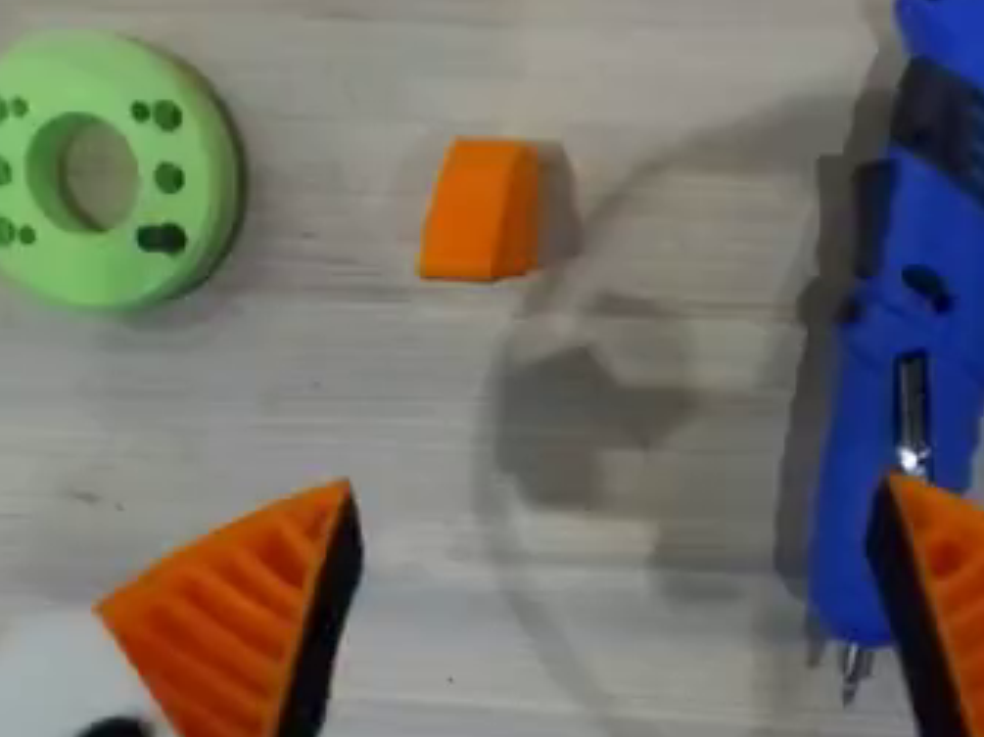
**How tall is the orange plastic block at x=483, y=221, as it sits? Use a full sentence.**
The orange plastic block at x=483, y=221 rises 3.5 inches from the table.

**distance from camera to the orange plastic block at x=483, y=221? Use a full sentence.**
The orange plastic block at x=483, y=221 appears at a camera distance of 11.1 inches.

